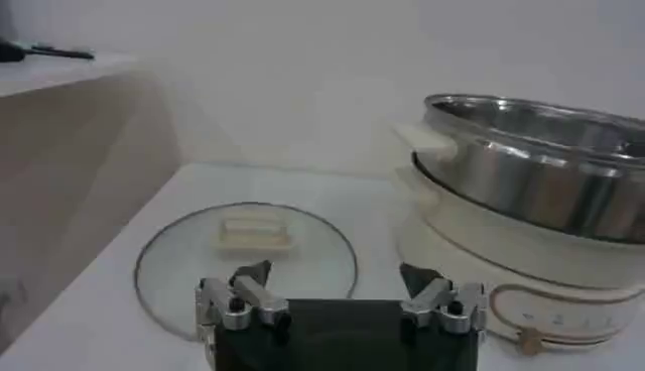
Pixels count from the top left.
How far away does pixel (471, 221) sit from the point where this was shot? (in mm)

334

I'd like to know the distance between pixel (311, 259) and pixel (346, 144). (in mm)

313

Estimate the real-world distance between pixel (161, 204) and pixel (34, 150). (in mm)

413

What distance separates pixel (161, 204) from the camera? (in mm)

564

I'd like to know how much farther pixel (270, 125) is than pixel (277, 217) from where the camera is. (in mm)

249

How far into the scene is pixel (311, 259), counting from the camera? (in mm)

462

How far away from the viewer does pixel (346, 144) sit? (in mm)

702

